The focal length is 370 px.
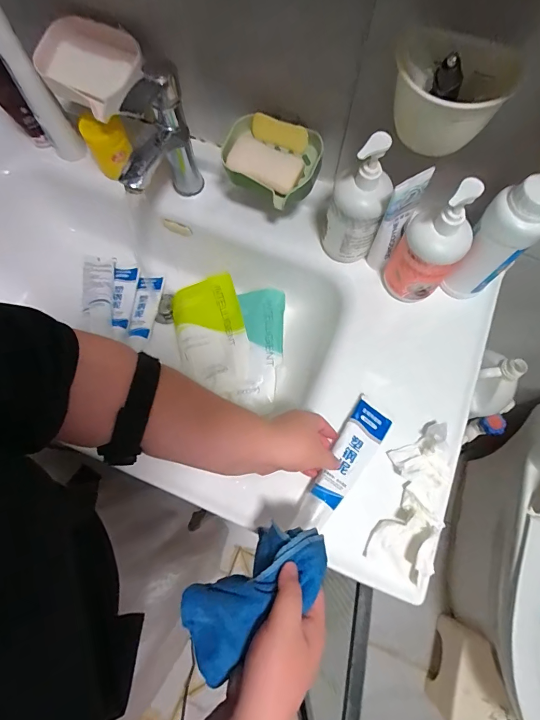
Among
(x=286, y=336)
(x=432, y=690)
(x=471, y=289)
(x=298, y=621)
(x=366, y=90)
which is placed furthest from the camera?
(x=432, y=690)

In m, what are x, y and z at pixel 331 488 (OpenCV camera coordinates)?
(0.072, 0.150, 0.429)

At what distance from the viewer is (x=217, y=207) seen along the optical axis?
578 millimetres

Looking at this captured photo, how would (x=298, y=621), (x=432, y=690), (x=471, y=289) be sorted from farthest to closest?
(x=432, y=690), (x=471, y=289), (x=298, y=621)

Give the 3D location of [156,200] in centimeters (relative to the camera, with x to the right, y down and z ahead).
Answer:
(-18.6, -26.3, 60.3)

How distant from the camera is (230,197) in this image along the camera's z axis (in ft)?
1.931

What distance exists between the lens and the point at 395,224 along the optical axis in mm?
465

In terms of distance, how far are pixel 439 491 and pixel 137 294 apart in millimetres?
574

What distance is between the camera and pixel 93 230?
2.207 feet

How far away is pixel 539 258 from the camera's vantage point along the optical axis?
1.818 ft

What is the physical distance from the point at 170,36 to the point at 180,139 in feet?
0.411

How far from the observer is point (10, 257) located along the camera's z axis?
680mm

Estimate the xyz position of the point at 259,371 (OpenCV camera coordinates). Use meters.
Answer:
(-0.017, 0.019, 0.591)

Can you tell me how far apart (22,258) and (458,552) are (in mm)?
1288

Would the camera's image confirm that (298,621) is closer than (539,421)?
Yes

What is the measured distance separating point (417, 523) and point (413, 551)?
0.099ft

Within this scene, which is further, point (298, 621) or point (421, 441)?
point (421, 441)

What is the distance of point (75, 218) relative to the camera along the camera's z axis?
66.6 cm

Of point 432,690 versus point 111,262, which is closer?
point 111,262

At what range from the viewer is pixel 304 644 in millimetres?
280

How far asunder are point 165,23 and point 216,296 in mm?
367

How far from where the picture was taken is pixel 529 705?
73.0 cm

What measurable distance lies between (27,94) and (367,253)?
53.1 cm
